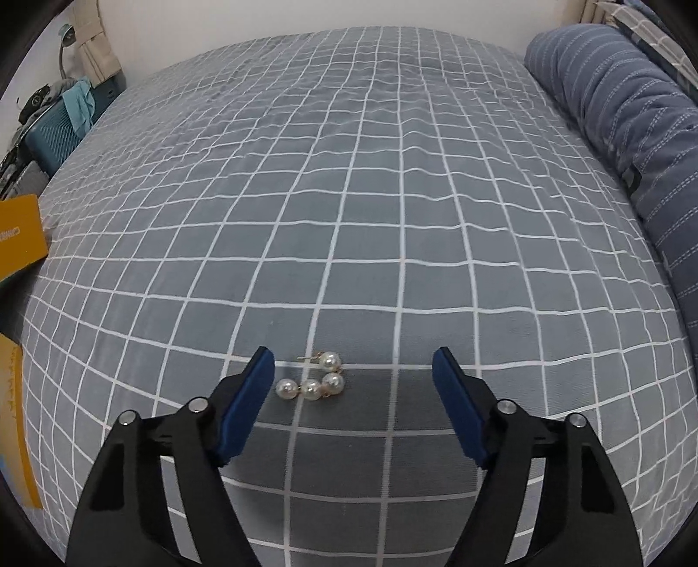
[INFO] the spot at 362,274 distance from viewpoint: 18 centimetres
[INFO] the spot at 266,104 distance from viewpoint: 34 centimetres
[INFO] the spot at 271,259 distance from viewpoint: 19 centimetres
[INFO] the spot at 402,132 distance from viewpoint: 29 centimetres
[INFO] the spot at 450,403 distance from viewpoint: 9 centimetres
